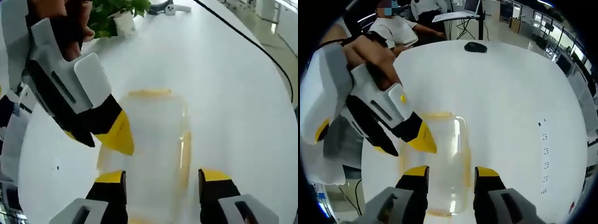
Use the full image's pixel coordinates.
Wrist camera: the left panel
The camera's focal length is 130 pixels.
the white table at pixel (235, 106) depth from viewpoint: 19.2 cm
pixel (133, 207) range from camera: 16.9 cm
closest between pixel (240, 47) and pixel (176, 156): pixel (176, 156)
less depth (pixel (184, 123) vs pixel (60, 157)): pixel (184, 123)
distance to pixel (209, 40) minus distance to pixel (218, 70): 6.1 cm
